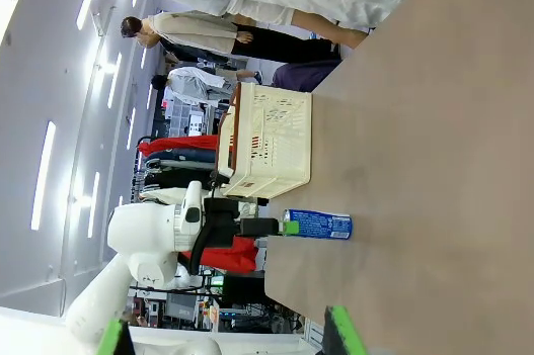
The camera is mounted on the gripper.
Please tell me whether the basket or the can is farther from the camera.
basket
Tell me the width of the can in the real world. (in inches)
2.0
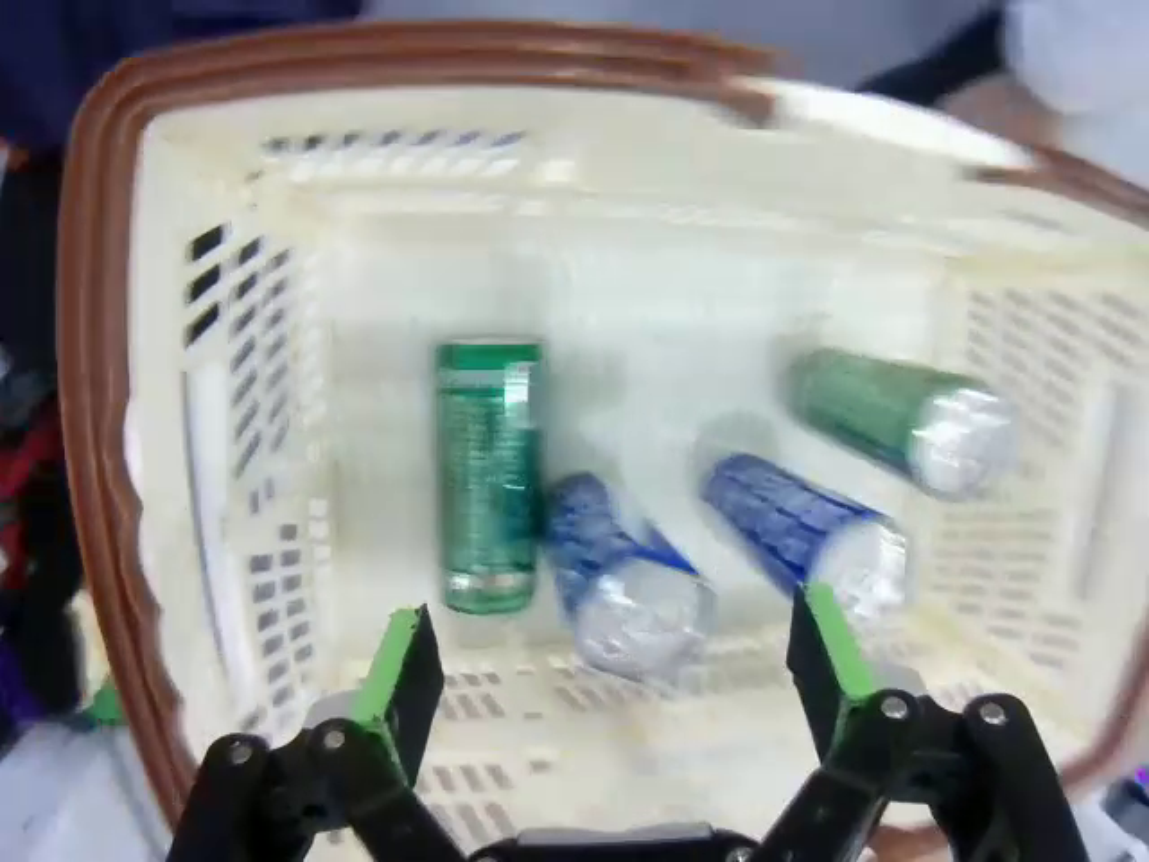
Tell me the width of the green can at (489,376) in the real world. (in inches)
1.8
